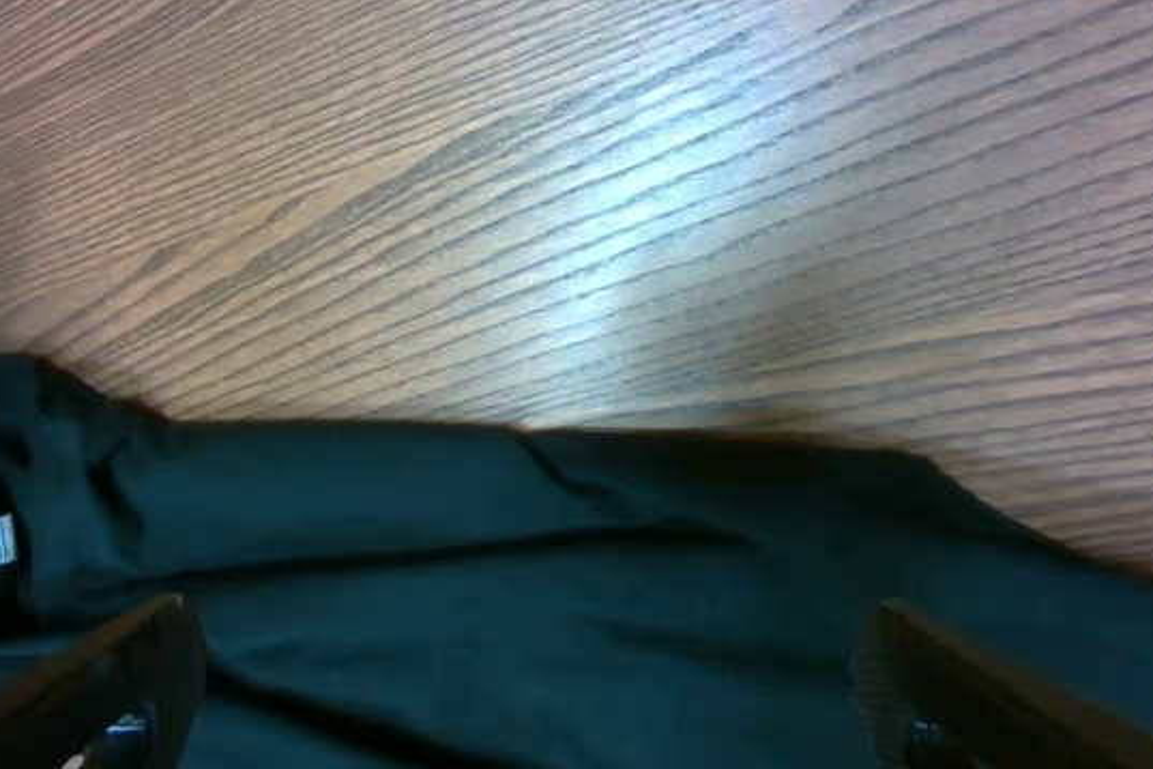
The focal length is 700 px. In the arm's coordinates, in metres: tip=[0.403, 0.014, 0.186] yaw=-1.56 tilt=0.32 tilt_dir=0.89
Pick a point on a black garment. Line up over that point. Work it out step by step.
Black garment: pixel (486, 596)
Going straight down, the gripper lands at: (647, 362)
Gap right in the picture ≈ -0.066 m
Gap up in the picture ≈ -0.110 m
Picture right, in the arm's axes = (cos(yaw), sin(yaw)) = (cos(-1.56), sin(-1.56)) = (0.011, -1.000)
Picture up, in the arm's axes = (-sin(yaw), cos(yaw)) = (1.000, 0.011)
Move = gap right × picture right + gap up × picture up = -0.066 × (0.011, -1.000) + (-0.110) × (1.000, 0.011) = (-0.111, 0.065) m
Target = tip + move = (0.403, 0.014) + (-0.111, 0.065) = (0.292, 0.079) m
Length of the move = √((-0.111)² + 0.065²) = 0.129 m
Lined up already (within 0.02 m)? 0.129 ≥ 0.02, so no
